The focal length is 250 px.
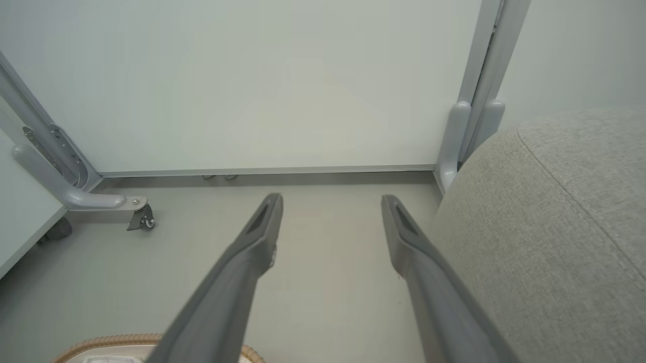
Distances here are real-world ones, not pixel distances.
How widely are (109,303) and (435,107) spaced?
30.31 inches

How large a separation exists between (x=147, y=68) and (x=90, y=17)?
4.72 inches

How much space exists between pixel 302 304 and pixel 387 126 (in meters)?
0.397

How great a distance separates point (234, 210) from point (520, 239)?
0.589 meters

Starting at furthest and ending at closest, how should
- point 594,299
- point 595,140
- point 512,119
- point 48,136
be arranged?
point 48,136 → point 512,119 → point 595,140 → point 594,299

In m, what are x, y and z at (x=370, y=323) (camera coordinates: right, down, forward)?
(0.081, 0.242, 0.418)

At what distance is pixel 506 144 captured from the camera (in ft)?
0.828

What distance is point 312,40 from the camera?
17.37 inches

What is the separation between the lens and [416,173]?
688 mm

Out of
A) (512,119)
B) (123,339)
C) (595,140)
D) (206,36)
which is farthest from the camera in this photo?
(512,119)

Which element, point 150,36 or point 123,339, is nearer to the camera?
point 123,339

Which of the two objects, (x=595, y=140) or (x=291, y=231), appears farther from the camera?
(x=291, y=231)

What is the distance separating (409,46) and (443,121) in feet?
0.579

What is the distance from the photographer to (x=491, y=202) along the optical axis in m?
0.237

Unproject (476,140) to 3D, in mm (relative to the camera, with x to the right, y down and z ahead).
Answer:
(333, -87, 533)

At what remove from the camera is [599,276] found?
0.143 metres

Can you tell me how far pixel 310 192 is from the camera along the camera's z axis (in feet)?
2.184

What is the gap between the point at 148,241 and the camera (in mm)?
591

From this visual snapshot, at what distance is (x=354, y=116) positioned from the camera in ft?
1.741

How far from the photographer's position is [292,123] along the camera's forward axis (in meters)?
0.550

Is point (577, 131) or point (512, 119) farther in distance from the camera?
point (512, 119)

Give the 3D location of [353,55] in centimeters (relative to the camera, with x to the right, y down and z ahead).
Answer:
(5.5, -23.0, 45.2)

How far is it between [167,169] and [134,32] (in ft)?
1.107
